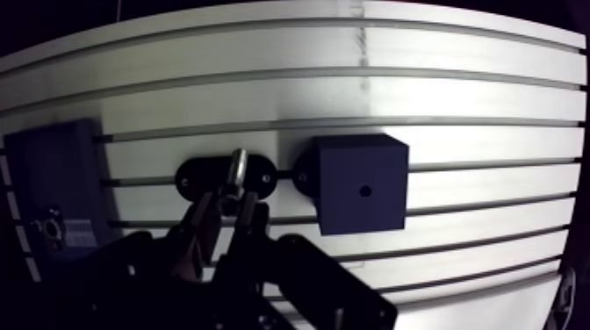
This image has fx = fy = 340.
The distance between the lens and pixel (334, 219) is 10.9 in.
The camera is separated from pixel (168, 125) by 12.7 in.
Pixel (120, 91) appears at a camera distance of 12.5 in.
